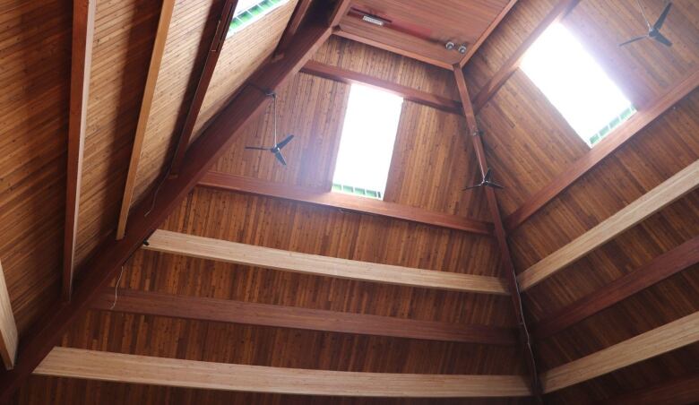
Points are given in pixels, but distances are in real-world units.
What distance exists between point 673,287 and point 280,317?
612 centimetres

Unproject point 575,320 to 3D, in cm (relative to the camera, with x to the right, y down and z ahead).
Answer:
(390, 203, 938)

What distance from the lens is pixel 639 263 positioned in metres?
8.41

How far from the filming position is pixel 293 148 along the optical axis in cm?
922

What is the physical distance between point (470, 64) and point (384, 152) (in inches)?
85.4

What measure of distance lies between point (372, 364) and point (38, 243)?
643 cm

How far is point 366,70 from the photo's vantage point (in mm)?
9352

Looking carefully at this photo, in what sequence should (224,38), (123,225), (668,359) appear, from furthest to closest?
1. (668,359)
2. (123,225)
3. (224,38)

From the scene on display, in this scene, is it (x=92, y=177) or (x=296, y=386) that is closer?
(x=92, y=177)

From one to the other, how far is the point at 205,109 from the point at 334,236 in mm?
3599

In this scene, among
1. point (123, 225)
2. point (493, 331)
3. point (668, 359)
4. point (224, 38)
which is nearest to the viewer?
point (224, 38)

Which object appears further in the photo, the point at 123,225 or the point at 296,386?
the point at 296,386

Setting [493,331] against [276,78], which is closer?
[276,78]

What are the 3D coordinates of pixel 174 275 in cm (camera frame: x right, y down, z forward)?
(-285, 119, 884)

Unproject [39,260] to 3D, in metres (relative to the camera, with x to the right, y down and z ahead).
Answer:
(-3.26, 0.61, 5.73)

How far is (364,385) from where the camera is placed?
9695mm

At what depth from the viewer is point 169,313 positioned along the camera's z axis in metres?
8.64

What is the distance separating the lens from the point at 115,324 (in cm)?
866

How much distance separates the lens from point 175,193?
7.30 m

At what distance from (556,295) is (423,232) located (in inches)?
104

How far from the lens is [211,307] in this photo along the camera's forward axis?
29.2 feet

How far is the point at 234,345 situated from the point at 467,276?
439 centimetres

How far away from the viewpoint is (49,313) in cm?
684
